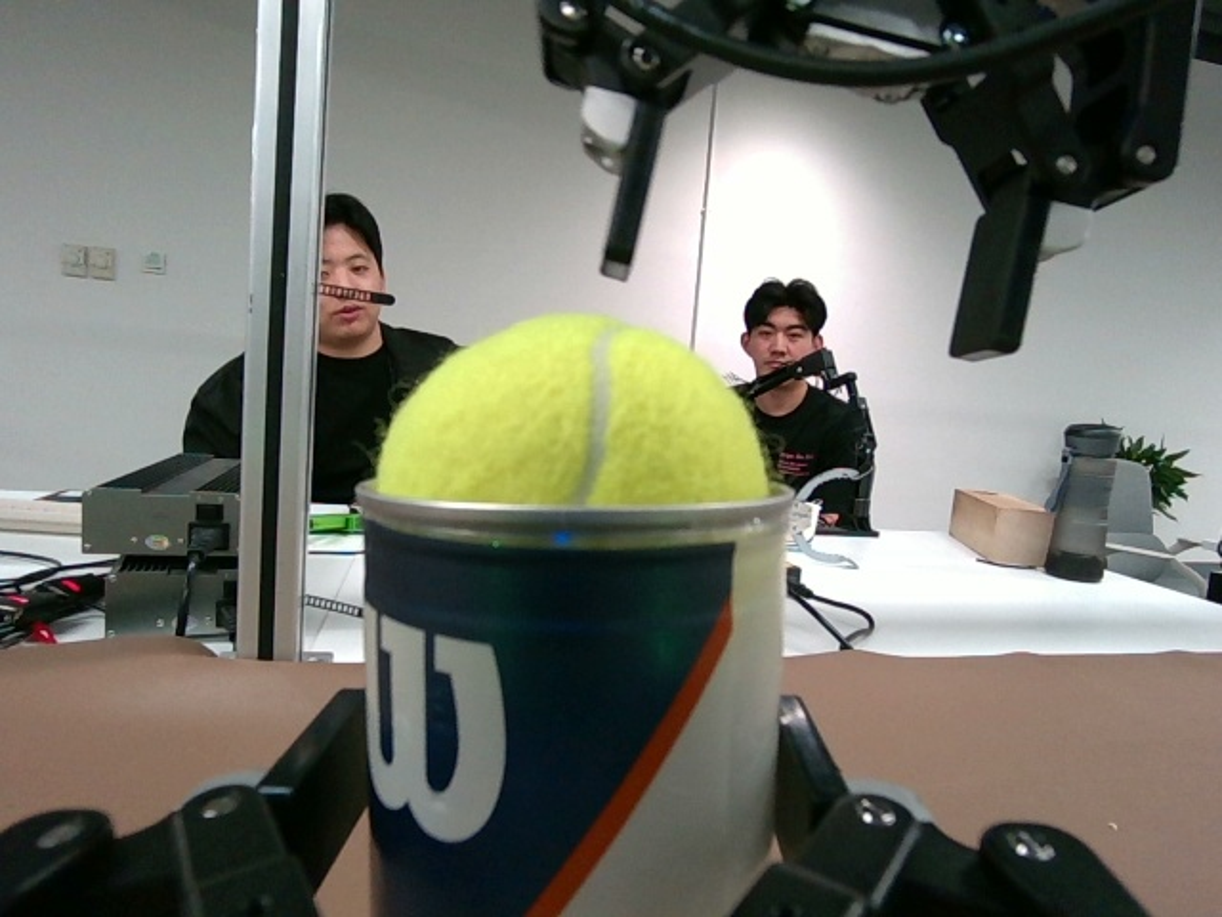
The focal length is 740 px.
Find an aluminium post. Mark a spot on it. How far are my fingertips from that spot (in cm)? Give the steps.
Where the fingertips would meet: at (570, 746), depth: about 16.4 cm
Aluminium post: at (285, 325), depth: about 48.6 cm
Ahead = object depth - fingertip depth = 48.6 - 16.4 = 32.2 cm
Right of the fingertips: about -20.8 cm
Down from the fingertips: about -15.5 cm
Straight-line distance = sqrt(ahead^2 + right^2 + down^2) = sqrt(32.2^2 + (-20.8)^2 + (-15.5)^2) = 41.3 cm
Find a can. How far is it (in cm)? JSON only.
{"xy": [573, 707], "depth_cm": 9.8}
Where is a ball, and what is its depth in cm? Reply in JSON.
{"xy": [573, 411], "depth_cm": 10.2}
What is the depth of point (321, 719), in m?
0.139
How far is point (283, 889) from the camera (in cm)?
8.3
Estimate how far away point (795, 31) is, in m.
0.211
